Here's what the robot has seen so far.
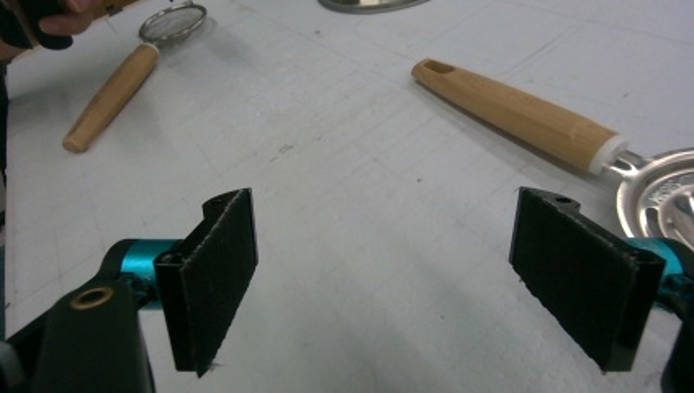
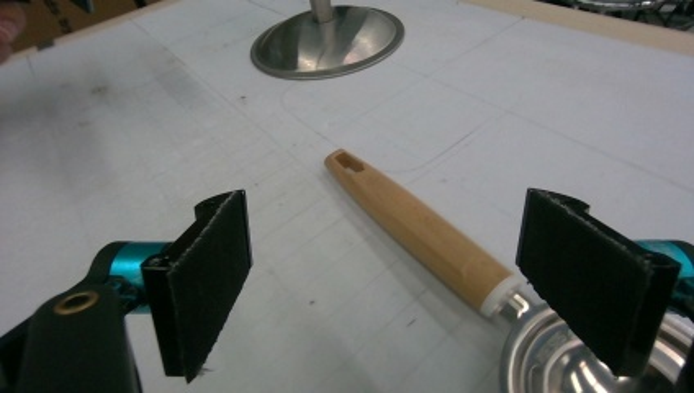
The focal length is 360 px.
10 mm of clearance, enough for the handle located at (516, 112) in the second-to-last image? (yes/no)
no

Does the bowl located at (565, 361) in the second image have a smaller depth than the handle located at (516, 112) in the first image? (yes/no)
yes

